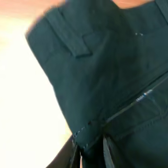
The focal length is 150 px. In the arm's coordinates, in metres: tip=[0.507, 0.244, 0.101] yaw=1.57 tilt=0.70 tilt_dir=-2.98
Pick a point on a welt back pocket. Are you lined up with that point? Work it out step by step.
Welt back pocket: pixel (150, 95)
Spot straight below the gripper: (105, 131)
Gap right in the picture ≈ 0.061 m
Gap up in the picture ≈ 0.046 m
Picture right, in the arm's axes = (cos(yaw), sin(yaw)) = (cos(1.57), sin(1.57)) = (0.001, 1.000)
Picture up, in the arm's axes = (-sin(yaw), cos(yaw)) = (-1.000, 0.001)
Move = gap right × picture right + gap up × picture up = 0.061 × (0.001, 1.000) + 0.046 × (-1.000, 0.001) = (-0.046, 0.061) m
New position = tip + move = (0.507, 0.244) + (-0.046, 0.061) = (0.461, 0.305) m
Length of the move = √((-0.046)² + 0.061²) = 0.076 m
Lined up (within 0.02 m)? 0.076 ≥ 0.02, so no
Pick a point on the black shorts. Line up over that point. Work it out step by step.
Black shorts: pixel (156, 84)
Spot straight below the gripper: (105, 131)
Gap right in the picture ≈ 0.069 m
Gap up in the picture ≈ 0.060 m
Picture right, in the arm's axes = (cos(yaw), sin(yaw)) = (cos(1.57), sin(1.57)) = (0.001, 1.000)
Picture up, in the arm's axes = (-sin(yaw), cos(yaw)) = (-1.000, 0.001)
Move = gap right × picture right + gap up × picture up = 0.069 × (0.001, 1.000) + 0.060 × (-1.000, 0.001) = (-0.060, 0.069) m
New position = tip + move = (0.507, 0.244) + (-0.060, 0.069) = (0.447, 0.313) m
Length of the move = √((-0.060)² + 0.069²) = 0.091 m
Already lined up (within 0.02 m)? 0.091 ≥ 0.02, so no
